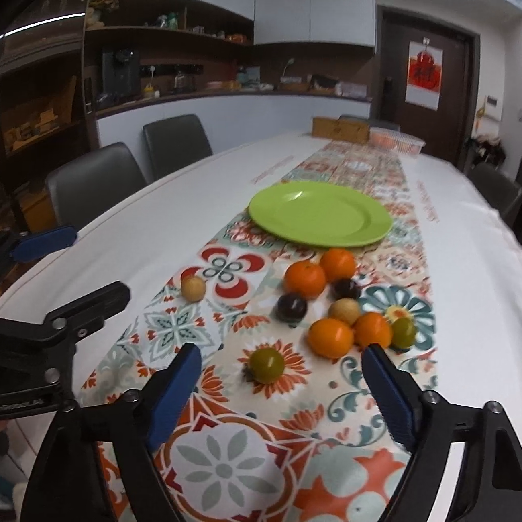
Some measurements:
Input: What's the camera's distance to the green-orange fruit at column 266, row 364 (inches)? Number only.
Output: 6.6
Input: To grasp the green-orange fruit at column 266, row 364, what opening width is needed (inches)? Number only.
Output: 1.1
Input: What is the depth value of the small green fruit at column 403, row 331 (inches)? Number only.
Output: 7.4
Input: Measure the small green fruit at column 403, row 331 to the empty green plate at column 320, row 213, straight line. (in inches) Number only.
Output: 9.5
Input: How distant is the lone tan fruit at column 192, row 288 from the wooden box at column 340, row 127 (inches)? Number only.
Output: 40.5
